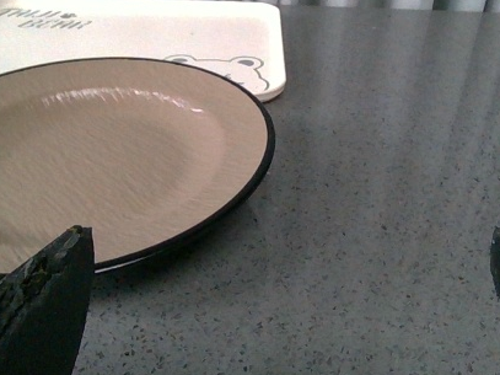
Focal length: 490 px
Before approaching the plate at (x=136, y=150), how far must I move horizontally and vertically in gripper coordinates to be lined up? left: 7.8 cm, down: 10.4 cm
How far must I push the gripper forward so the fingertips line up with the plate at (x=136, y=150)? 19.8 cm
